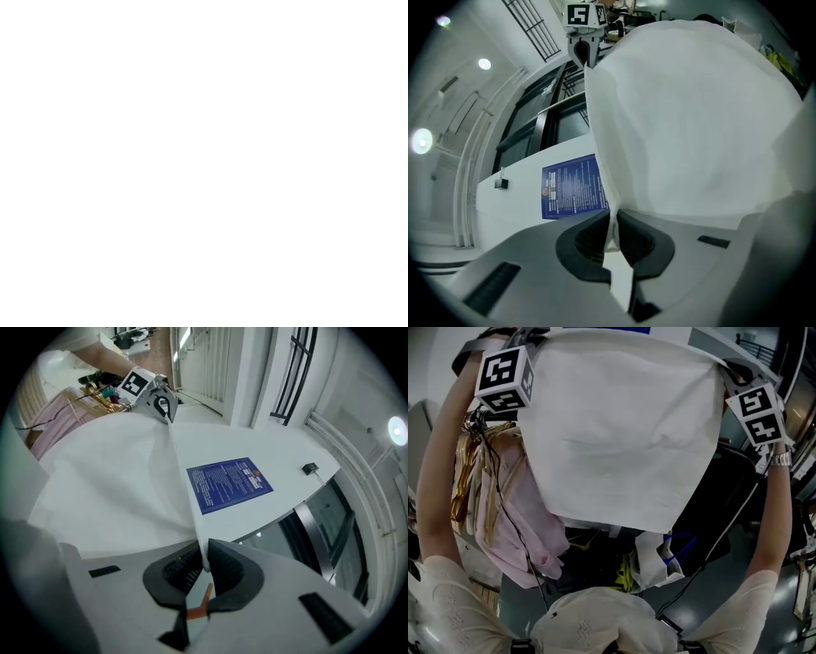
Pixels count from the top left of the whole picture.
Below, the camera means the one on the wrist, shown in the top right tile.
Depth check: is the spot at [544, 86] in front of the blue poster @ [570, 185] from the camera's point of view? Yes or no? no
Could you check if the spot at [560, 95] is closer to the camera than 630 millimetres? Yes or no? no
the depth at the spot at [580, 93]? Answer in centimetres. 109.4 centimetres
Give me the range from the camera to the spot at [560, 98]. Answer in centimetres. 133.0 centimetres
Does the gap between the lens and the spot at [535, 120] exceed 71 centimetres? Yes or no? yes
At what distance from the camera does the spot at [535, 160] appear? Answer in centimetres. 56.3 centimetres
